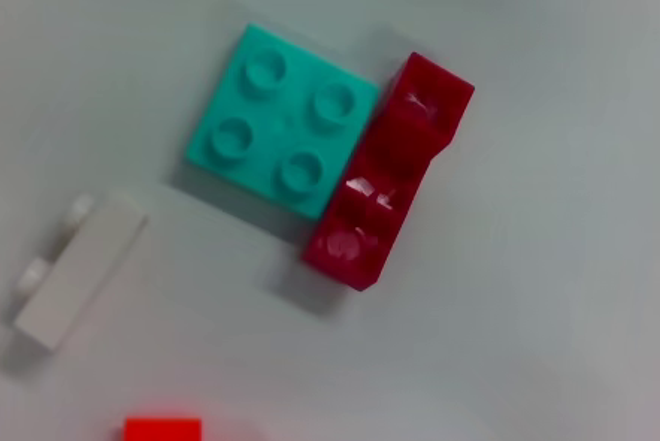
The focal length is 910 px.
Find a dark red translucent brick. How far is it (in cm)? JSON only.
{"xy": [385, 171], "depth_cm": 19.0}
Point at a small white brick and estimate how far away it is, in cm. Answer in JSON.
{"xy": [79, 269], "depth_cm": 17.7}
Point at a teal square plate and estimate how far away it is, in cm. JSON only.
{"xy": [281, 120], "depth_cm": 18.7}
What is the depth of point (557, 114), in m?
0.203
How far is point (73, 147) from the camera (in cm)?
19.3
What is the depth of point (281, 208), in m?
0.195
